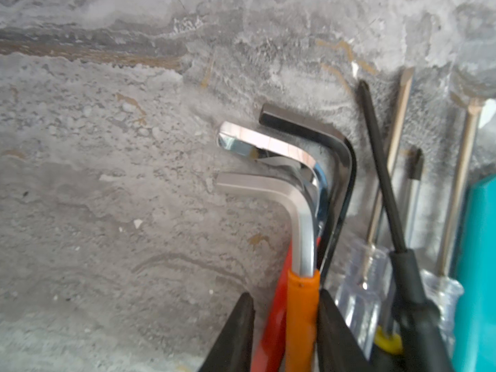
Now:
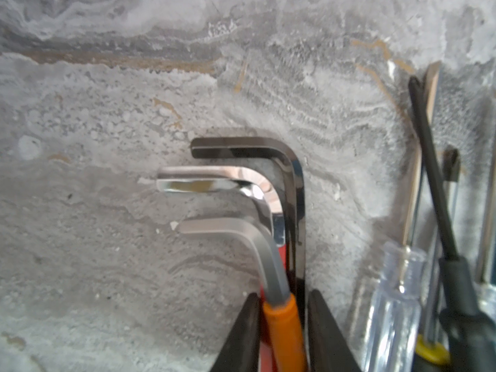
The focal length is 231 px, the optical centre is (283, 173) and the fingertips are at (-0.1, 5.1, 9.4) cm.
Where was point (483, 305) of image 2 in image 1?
[440, 296]
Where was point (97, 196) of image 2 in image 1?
[56, 193]
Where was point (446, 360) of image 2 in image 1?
[400, 349]
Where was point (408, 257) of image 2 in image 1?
[373, 254]
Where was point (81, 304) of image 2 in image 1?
[38, 306]
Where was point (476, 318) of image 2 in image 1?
[423, 305]
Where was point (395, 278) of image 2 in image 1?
[359, 273]
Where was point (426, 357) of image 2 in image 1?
[384, 348]
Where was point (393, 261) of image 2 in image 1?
[358, 258]
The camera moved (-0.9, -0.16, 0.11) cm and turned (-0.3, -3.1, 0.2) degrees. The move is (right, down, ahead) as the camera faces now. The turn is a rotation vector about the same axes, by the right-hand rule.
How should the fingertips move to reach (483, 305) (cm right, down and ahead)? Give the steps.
Match in image 1: (440, 296)
Lens distortion: small
With the camera's turn undone = (440, 296) rotated by (0.3, 3.1, -0.2) degrees = (459, 299)
Disparity in x = 459 - 483 = -24 px
Pixels from centre = 459 - 283 = 176 px
Depth = (focal length × move right - pixels from centre × move ahead) / disparity = (231 × (-0.9) - 176 × 0.11) / (-24) = (-207.9 - 19.36) / (-24) = -227.26 / (-24) = 9.5 cm
Right of the camera ≈ 8.3 cm
Down from the camera ≈ 5.1 cm
Offset = (right, down, depth) - fingertips = (8.3, 5.1, 9.5) - (-0.1, 5.1, 9.4) = (8.4, 0.0, 0.1) cm
If I closed now, would that point be between the fingertips? no
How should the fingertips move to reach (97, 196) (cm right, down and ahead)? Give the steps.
Match in image 1: (56, 193)
Lens distortion: small
With the camera's turn undone = (56, 193) rotated by (0.3, 3.1, -0.2) degrees = (80, 192)
Disparity in x = 80 - 97 = -17 px
Pixels from centre = 80 - 283 = -203 px
Depth = (focal length × move right - pixels from centre × move ahead) / disparity = (231 × (-0.9) - (-203) × 0.11) / (-17) = (-207.9 - (-22.33)) / (-17) = -185.57 / (-17) = 10.9 cm
Right of the camera = (x - centre x) × depth / focal length = (97 - 283) × 10.9 / 231 = -8.8 cm
Down from the camera = (y - centre y) × depth / focal length = (196 - 173) × 10.9 / 231 = 1.1 cm
Offset = (right, down, depth) - fingertips = (-8.8, 1.1, 10.9) - (-0.1, 5.1, 9.4) = (-8.7, -4.0, 1.5) cm
If I closed now, would that point be between the fingertips? no
